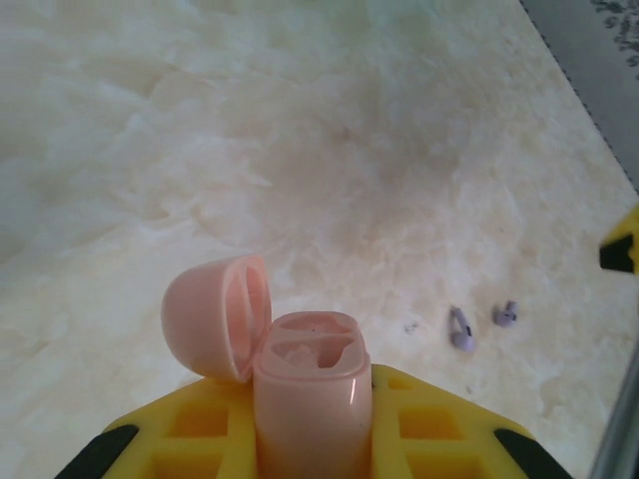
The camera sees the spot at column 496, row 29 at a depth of 45.3 cm.
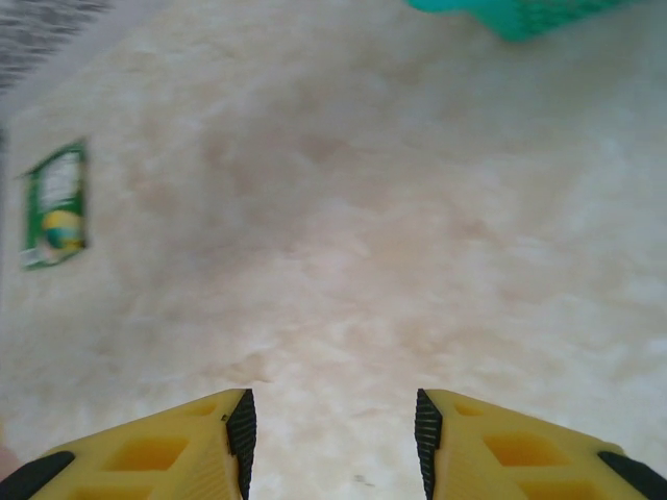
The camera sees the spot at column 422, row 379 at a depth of 27.7 cm.
